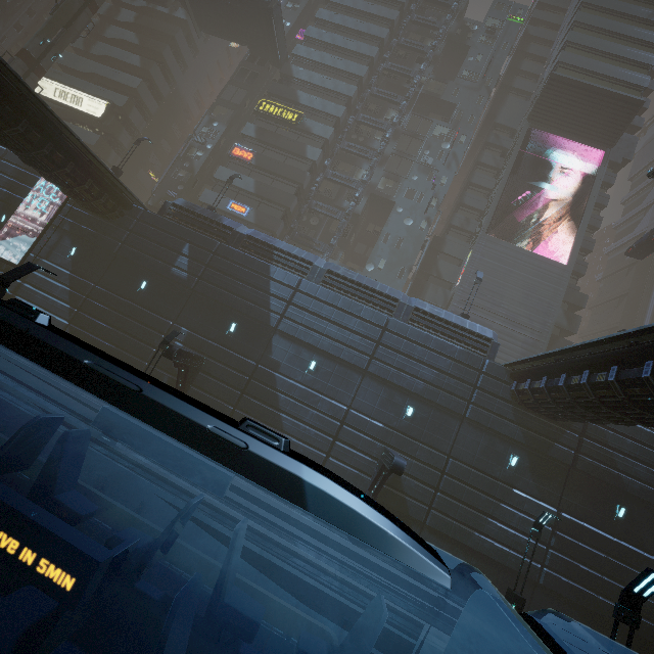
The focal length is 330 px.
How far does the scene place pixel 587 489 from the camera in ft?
56.9

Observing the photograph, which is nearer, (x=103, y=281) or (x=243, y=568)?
(x=243, y=568)

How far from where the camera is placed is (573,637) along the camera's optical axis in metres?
15.9

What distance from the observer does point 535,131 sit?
54.3 metres

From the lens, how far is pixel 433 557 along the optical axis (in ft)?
8.37

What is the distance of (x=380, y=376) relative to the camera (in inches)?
746

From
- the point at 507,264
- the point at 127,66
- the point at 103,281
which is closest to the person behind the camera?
the point at 103,281

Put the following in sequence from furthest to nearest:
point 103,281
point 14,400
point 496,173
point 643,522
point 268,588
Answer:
point 496,173
point 103,281
point 643,522
point 14,400
point 268,588

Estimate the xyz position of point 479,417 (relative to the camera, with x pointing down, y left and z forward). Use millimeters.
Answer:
(5039, -8512, 18219)

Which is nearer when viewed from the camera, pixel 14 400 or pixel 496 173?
pixel 14 400

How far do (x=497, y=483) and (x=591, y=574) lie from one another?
5.82 m

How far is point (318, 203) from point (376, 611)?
3462cm

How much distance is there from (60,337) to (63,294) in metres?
23.0

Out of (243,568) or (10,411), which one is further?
(10,411)

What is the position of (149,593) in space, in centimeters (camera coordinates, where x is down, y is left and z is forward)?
(267, 178, 328)

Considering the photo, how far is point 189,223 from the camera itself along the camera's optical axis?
22625mm

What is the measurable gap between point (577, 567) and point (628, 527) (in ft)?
11.5

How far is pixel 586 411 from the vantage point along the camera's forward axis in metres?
13.6

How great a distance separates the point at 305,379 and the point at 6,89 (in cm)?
1881

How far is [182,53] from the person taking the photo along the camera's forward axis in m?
43.6

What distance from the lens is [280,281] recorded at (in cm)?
2062

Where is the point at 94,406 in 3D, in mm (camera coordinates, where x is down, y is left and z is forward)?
(4371, 12830, 18047)

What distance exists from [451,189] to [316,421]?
167 feet
